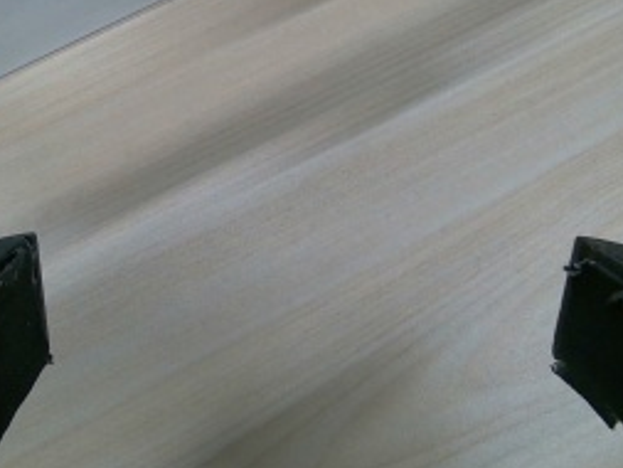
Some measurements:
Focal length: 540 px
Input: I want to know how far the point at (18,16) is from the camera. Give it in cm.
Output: around 16.0 cm
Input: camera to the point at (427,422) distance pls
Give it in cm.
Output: around 13.9 cm
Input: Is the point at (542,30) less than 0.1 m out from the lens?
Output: no
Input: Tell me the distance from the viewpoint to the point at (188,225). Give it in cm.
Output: around 14.7 cm
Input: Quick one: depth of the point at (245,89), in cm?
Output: around 16.0 cm
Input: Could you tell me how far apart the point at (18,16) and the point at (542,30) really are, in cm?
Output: around 16.5 cm
